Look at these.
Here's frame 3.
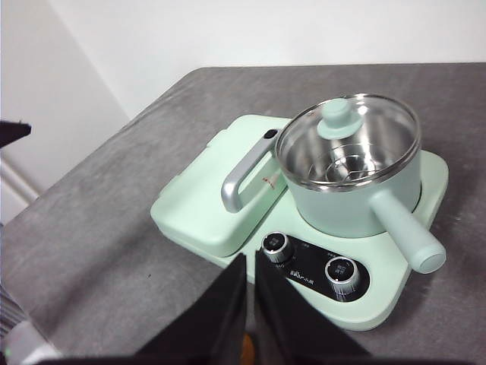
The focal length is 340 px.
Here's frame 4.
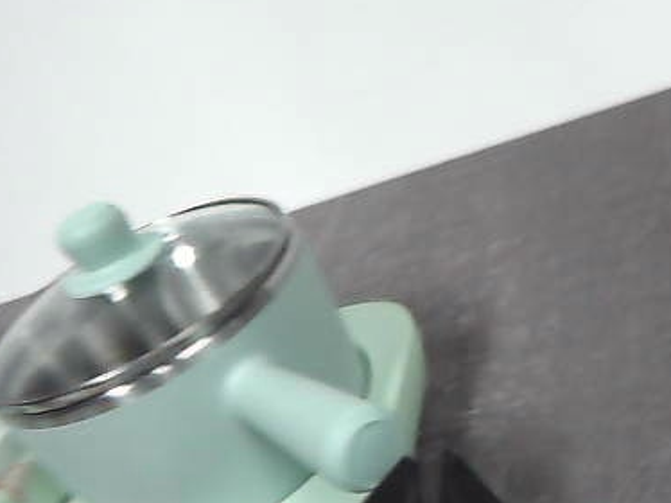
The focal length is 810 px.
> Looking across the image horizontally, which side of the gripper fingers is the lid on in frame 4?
left
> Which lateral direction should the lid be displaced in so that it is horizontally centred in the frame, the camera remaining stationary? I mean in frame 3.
left
